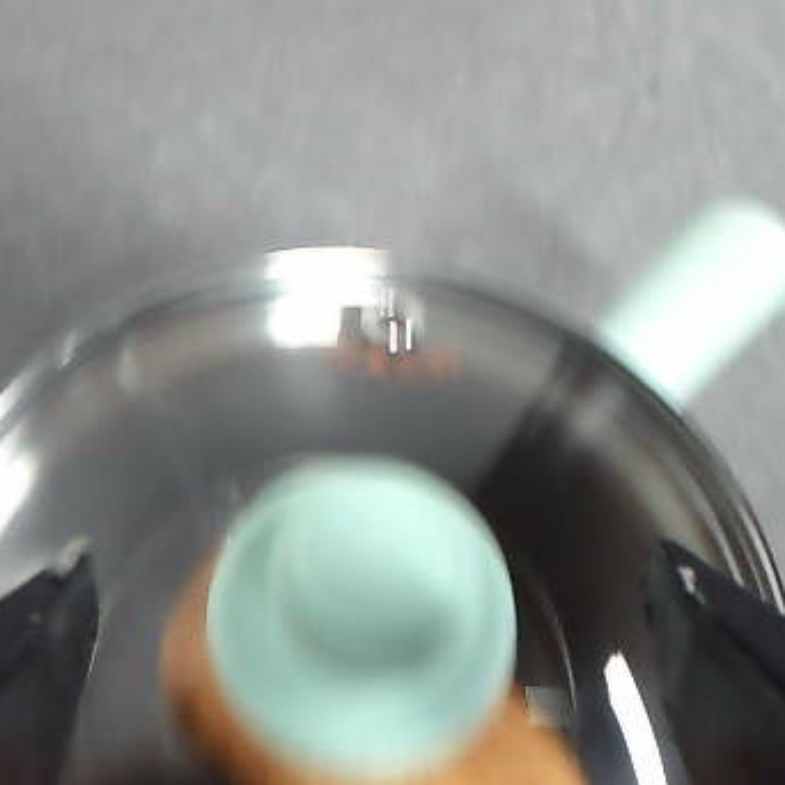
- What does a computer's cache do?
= It keeps frequently used data close at hand so it can be fetched faster.
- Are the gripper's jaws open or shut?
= Open
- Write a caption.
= A gripper reaches over shiny round cookware with mint-green fittings.
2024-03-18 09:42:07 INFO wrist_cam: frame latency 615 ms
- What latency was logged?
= 615 ms
- remaining fingertip advance to the knob seen at (x=361, y=613), in m?
= 0.016
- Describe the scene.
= A shiny round piece of cookware sits on a grey surface, with a pale green knob in the middle and a matching handle sticking out toward the upper right. Something orange-brown shows around the knob, and dark gripper jaws come in from both sides. The view is close and rather blurry.
- lateral/vertical alignment correction for the knob seen at (x=361, y=613)
[m] Count left and down as positive.
= 0.003, 0.016
